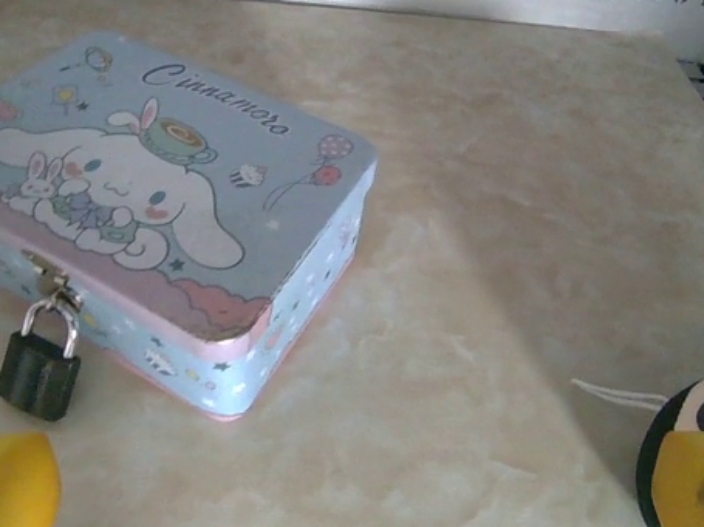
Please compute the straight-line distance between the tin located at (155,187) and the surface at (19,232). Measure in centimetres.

5.4

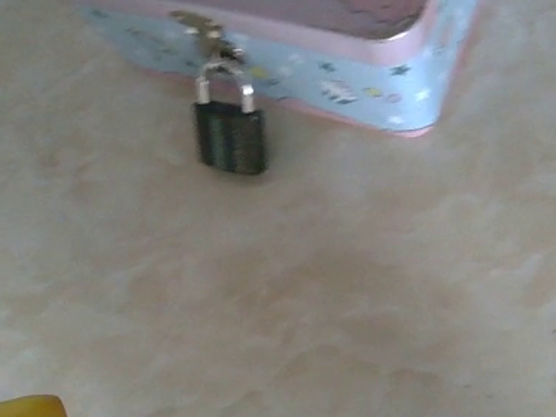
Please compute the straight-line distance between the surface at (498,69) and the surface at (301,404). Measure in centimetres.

16.3

